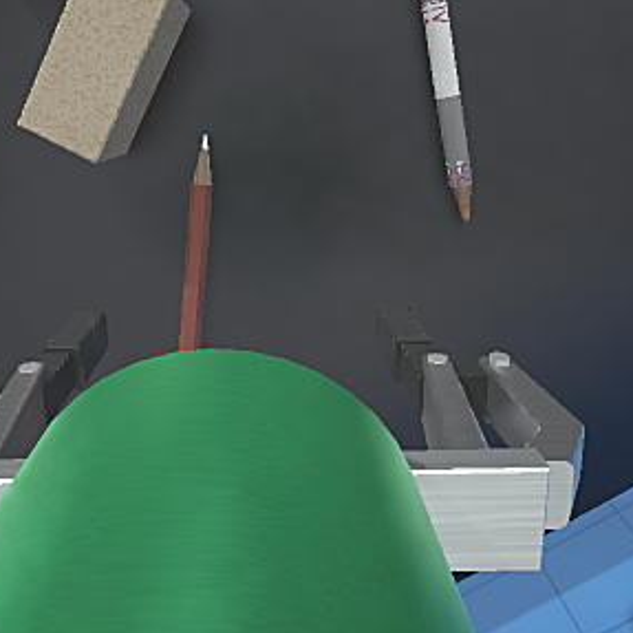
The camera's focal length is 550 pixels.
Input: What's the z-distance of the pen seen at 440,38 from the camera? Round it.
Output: 21 centimeters
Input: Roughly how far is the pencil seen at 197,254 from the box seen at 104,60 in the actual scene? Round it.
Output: 9 centimeters
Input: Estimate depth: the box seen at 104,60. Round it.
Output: 17 centimeters
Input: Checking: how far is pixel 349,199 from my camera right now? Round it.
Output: 24 centimeters
